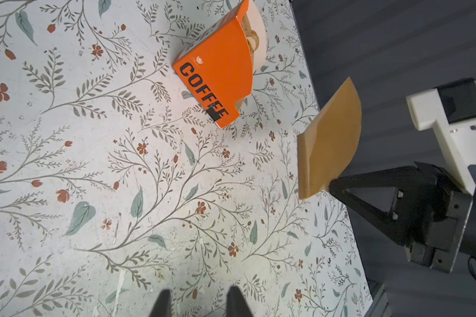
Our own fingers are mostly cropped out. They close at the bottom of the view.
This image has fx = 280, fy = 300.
### If we only count the gripper's forward direction, how far is the orange COFFEE box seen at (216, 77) from the fingertips?
11.5 in.

### how far ahead along the gripper direction is the filter
8.2 in.

### Operator question: how far should I jog the arm left/right and up/down to center on the orange COFFEE box?
Right 1.1 in; up 0.0 in.

### what's the side-to-side gap from the fingers to the filter
Right 5.8 in.

